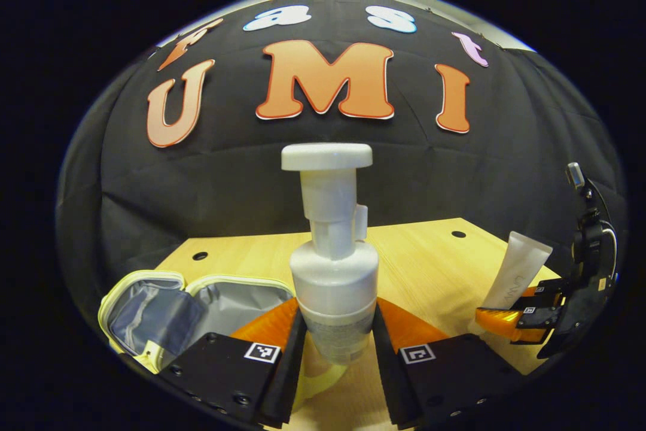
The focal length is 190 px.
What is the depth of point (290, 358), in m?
0.062
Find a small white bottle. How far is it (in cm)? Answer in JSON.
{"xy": [334, 262], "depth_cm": 8.8}
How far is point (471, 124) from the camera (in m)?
0.483
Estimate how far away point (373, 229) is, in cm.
64.3
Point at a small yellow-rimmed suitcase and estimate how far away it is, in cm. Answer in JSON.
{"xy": [206, 304], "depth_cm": 28.0}
